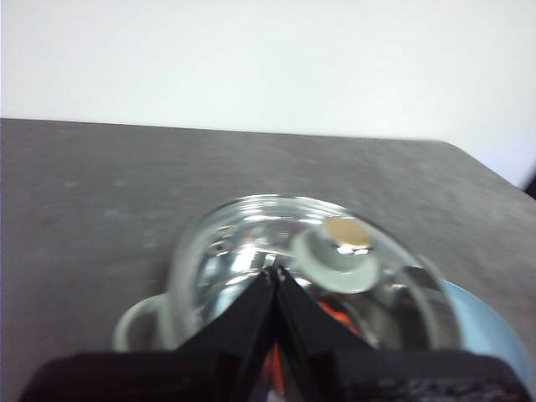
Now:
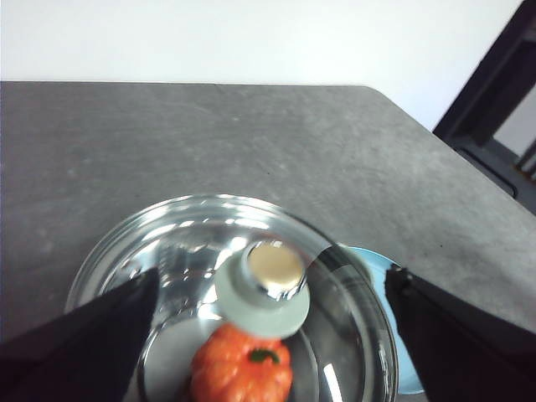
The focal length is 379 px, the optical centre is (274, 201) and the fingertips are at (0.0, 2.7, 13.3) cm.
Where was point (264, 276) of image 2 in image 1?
[337, 238]
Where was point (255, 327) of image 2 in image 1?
[327, 280]
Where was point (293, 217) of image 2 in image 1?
[364, 220]
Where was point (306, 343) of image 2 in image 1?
[363, 327]
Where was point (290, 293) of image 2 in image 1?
[358, 251]
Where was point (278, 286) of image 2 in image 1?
[349, 245]
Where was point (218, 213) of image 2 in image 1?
[296, 212]
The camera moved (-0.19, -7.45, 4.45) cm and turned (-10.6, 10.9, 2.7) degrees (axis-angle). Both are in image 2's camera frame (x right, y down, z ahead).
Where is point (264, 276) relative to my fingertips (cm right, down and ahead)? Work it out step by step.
Match in image 1: (337, 238)
Lens distortion: small
Without the rotation = (337, 238) rotated by (10.6, -10.9, -2.7) degrees = (264, 166)
Shift in y = 166 - 276 = -110 px
Pixels from centre = 166 - 201 = -35 px
Depth = (focal length · move down - pixels from centre · move ahead) / shift = (379 · (-7.45) - (-35) · 4.45) / (-110) = (-2823.55 - (-155.75)) / (-110) = -2667.8 / (-110) = 24.3 cm
Right of the camera = (x - centre x) · depth / focal length = (264 - 274) · 24.3 / 379 = -0.6 cm
Down from the camera = (y - centre y) · depth / focal length = (276 - 201) · 24.3 / 379 = 4.8 cm
From the fingertips = (right, down, depth) - fingertips = (-0.6, 4.8, 24.3) - (0.0, 2.7, 13.3) = (-0.6, 2.1, 11.0) cm
Would closing now pinch that exact spot? no
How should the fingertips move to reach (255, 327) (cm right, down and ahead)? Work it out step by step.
Match in image 1: (327, 280)
Lens distortion: small
Without the rotation = (327, 280) rotated by (10.6, -10.9, -2.7) degrees = (256, 207)
Shift in y = 207 - 327 = -120 px
Pixels from centre = 207 - 201 = 6 px
Depth = (focal length · move down - pixels from centre · move ahead) / shift = (379 · (-7.45) - 6 · 4.45) / (-120) = (-2823.55 - 26.7) / (-120) = -2850.25 / (-120) = 23.8 cm
Right of the camera = (x - centre x) · depth / focal length = (255 - 274) · 23.8 / 379 = -1.2 cm
Down from the camera = (y - centre y) · depth / focal length = (327 - 201) · 23.8 / 379 = 7.9 cm
From the fingertips = (right, down, depth) - fingertips = (-1.2, 7.9, 23.8) - (0.0, 2.7, 13.3) = (-1.2, 5.2, 10.5) cm
Would closing now pinch that exact spot? no
